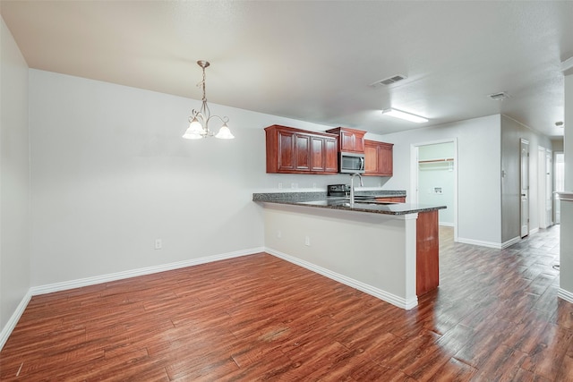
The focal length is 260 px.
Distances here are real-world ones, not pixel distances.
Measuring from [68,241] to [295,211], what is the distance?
2.92 metres

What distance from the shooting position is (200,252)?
4.08m

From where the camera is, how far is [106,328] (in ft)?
7.50

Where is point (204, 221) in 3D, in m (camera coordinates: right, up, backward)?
(-1.29, -0.48, -4.11)

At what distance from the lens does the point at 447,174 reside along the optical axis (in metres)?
7.31

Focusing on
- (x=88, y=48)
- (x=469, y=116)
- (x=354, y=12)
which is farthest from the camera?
(x=469, y=116)

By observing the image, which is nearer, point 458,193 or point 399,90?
point 399,90

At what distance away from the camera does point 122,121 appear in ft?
11.3

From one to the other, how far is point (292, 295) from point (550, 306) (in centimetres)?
258

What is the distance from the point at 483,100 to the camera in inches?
158

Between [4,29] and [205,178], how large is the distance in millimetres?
2509

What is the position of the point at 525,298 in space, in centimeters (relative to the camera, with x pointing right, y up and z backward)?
(254, -114, -278)

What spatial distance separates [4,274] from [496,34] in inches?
180

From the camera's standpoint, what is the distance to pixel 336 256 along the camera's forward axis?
3354 mm

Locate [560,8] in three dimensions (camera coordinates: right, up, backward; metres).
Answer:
(2.00, 1.33, -1.90)

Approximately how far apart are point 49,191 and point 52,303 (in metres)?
1.25

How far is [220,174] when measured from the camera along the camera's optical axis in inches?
168

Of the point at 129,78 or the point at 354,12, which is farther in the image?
the point at 129,78

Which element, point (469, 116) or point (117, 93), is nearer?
point (117, 93)

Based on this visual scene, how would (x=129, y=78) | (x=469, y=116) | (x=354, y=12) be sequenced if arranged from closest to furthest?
1. (x=354, y=12)
2. (x=129, y=78)
3. (x=469, y=116)

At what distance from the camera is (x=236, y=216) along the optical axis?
4449 millimetres

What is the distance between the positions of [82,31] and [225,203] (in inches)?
107

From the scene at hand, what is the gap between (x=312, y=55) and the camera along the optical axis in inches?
103
